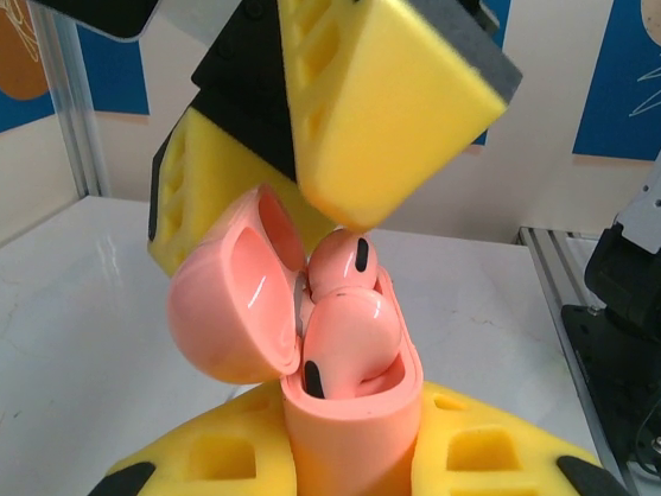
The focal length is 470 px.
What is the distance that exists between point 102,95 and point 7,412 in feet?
1.730

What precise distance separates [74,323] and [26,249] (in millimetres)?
196

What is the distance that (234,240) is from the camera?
6.7 cm

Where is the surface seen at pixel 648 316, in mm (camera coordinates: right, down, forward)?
(253, 54, 360)

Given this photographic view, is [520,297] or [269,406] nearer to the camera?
[269,406]

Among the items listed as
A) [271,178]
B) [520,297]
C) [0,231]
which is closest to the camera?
[271,178]

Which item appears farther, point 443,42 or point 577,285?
point 577,285

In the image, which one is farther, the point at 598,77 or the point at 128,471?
the point at 598,77

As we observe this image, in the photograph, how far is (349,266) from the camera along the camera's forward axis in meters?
0.078

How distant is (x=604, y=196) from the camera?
67.5 centimetres

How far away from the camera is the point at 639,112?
607mm

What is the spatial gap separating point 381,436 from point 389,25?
62mm

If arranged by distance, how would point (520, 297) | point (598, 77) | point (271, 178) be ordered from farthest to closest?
point (598, 77) > point (520, 297) > point (271, 178)

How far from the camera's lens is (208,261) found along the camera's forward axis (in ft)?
0.199

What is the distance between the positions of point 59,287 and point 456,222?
557 mm

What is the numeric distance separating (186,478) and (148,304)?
1.661 ft

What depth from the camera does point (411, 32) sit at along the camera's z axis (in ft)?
0.244

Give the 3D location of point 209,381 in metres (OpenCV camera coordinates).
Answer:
(-0.110, 0.122, 0.434)

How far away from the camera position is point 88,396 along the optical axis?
1.367 feet

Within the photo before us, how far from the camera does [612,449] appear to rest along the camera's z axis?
37.6 centimetres

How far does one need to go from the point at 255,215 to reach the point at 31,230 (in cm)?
71.8

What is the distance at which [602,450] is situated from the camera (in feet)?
1.237

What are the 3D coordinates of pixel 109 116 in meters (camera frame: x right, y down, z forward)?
(-0.361, -0.215, 0.768)
